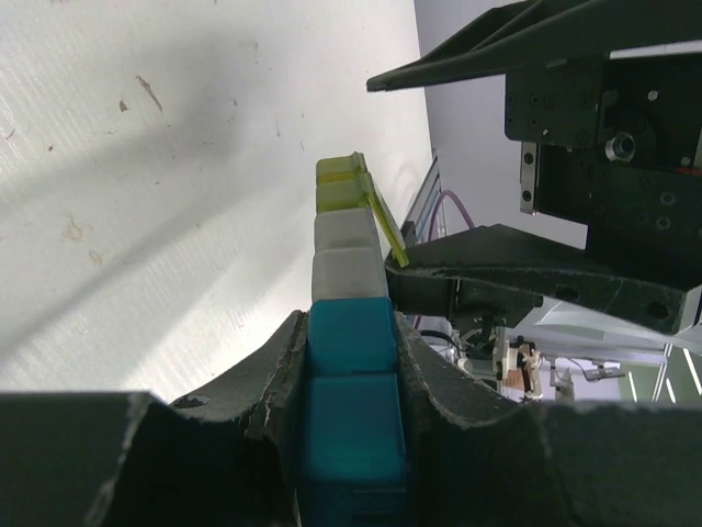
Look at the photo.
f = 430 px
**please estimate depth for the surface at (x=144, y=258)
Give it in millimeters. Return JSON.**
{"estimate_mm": 178}

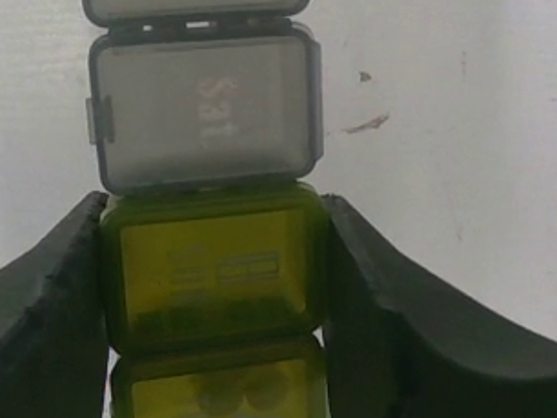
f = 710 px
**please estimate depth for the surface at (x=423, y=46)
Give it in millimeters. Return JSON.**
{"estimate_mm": 243}

